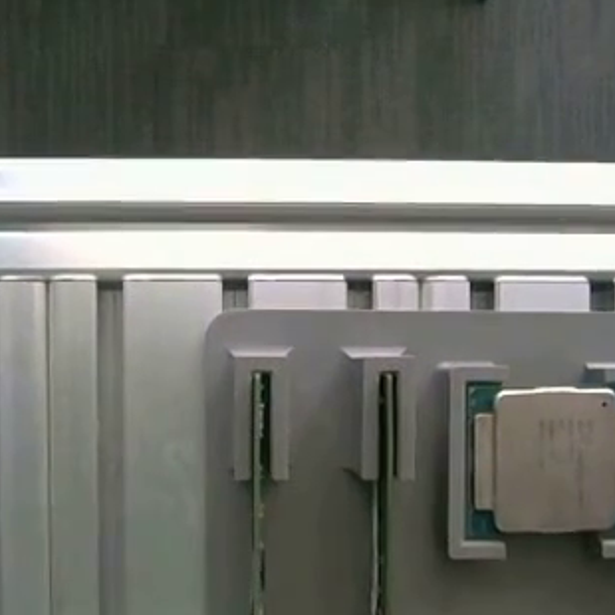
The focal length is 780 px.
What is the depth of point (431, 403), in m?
0.243
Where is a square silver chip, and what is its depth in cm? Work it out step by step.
Pixel: (558, 475)
Edges: (557, 387), (557, 532)
Apparent size = 532 − 387 = 145 px
Real size ≈ 4.3 cm
Distance = focal length × real size ÷ apparent size = 780 × 4.3 ÷ 145 = 23.1 cm
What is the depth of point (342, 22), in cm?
108.3
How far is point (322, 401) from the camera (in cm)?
24.3
